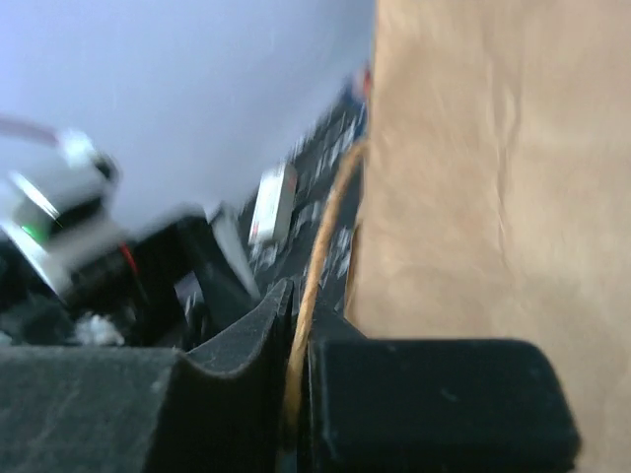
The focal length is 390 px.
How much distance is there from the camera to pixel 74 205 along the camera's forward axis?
8.50 inches

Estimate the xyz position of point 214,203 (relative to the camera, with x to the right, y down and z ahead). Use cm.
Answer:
(-19.6, -7.1, 74.8)

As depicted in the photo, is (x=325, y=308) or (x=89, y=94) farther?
(x=89, y=94)

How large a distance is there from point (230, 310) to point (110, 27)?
1.530 feet

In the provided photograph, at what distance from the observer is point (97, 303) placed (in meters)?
0.25

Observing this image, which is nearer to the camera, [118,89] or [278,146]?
[118,89]

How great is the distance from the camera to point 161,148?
0.65 metres

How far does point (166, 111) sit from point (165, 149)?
6.5 centimetres

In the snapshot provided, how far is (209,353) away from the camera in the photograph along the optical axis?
0.08m

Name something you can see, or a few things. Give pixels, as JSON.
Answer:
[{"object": "cord handle", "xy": [320, 227]}]

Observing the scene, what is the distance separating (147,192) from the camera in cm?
68.8

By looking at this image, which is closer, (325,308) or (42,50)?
(325,308)

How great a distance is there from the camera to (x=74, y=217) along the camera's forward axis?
22.4 cm

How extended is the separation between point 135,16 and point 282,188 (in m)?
0.31

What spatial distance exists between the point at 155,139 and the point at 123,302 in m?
0.45

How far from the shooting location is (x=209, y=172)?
70.5cm

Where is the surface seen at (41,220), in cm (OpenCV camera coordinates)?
(-15.1, -1.1, 21.1)

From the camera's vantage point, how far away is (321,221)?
56.7 cm
